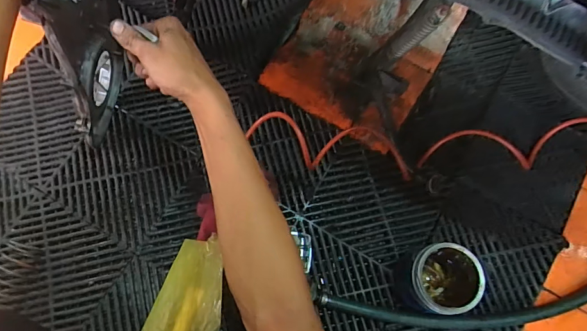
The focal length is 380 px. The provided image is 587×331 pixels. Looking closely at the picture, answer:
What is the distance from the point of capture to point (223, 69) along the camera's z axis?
719 millimetres

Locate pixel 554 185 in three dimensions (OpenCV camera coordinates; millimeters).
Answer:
(446, 38, 726)

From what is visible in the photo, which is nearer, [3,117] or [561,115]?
[3,117]

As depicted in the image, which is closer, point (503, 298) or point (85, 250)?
point (85, 250)

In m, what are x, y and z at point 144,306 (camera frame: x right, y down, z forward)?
(-0.242, 0.227, 0.567)

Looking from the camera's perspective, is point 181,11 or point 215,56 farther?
point 215,56

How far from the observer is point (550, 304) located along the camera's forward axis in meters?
0.648

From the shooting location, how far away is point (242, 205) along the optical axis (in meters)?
0.397

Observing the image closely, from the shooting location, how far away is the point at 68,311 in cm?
54.3

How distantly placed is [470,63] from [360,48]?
0.222 metres

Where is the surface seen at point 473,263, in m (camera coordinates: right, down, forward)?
(0.261, 0.148, 0.593)

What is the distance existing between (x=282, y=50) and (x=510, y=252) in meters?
0.535

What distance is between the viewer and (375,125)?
71.3 centimetres

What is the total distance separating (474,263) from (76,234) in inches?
24.66

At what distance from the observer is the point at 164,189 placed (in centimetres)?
63.5

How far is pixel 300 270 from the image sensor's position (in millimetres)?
391

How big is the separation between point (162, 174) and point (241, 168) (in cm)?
30.3

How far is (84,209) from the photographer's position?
1.955 feet

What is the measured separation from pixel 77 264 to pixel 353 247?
46.1 cm

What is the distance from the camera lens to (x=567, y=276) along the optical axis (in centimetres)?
65.4

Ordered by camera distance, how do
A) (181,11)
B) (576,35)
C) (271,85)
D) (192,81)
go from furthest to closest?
1. (271,85)
2. (181,11)
3. (576,35)
4. (192,81)

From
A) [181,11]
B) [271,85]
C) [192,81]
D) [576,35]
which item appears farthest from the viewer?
[271,85]

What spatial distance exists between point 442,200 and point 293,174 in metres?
0.256
